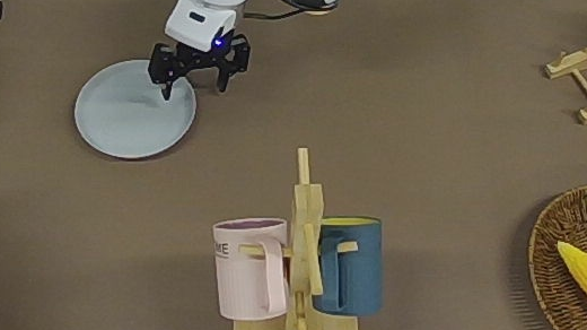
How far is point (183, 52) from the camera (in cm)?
99.3
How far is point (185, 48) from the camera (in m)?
0.98
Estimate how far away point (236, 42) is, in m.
1.03
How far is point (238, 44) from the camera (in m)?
1.03
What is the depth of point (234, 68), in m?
1.07
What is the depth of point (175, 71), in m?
1.02
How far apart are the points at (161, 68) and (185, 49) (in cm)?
4.5
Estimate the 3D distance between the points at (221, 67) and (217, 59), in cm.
2.5
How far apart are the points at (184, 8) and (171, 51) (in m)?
0.10
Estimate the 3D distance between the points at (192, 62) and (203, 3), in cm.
12.8
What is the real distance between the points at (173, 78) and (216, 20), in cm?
15.7
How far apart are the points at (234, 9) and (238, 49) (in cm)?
13.4
